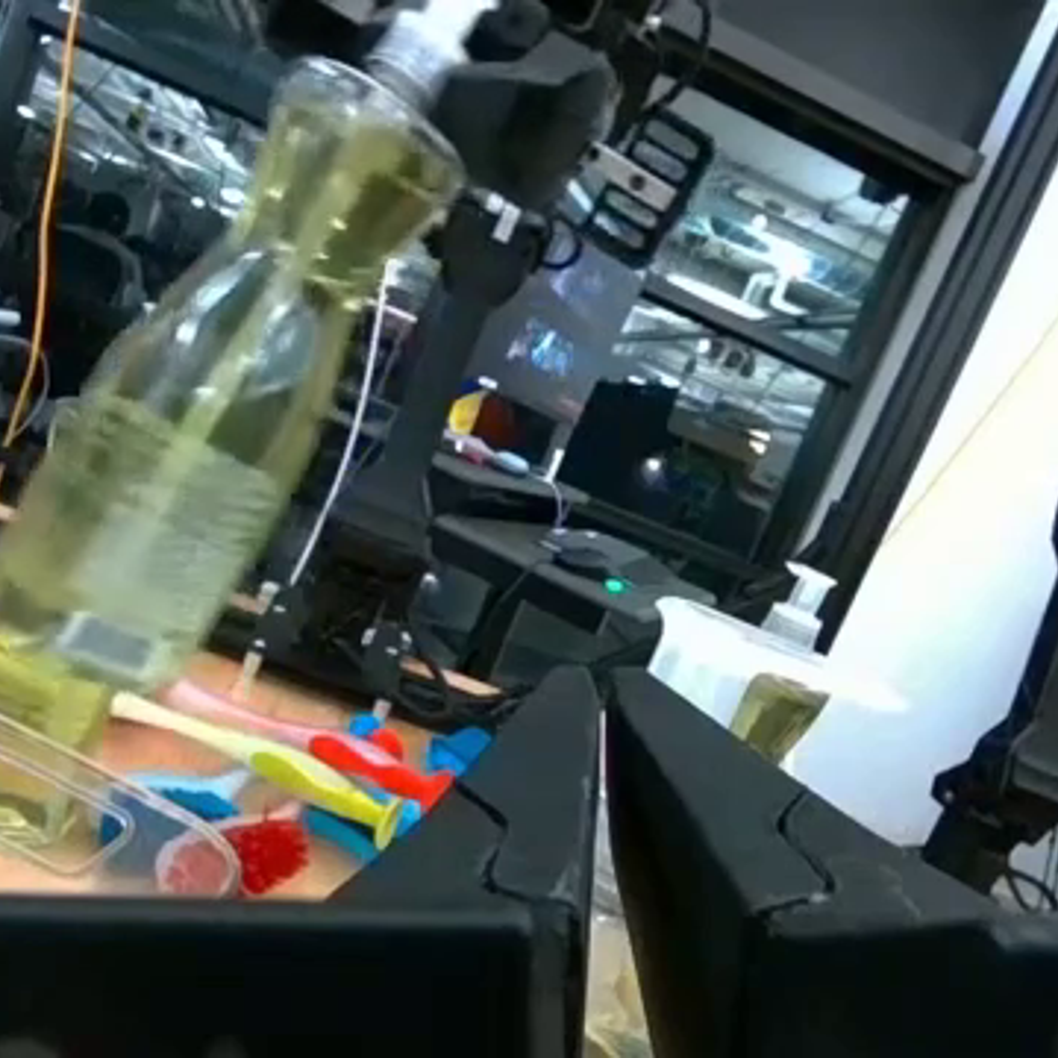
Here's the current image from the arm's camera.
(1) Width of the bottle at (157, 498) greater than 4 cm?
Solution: yes
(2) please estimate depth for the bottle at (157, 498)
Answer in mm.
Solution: 328 mm
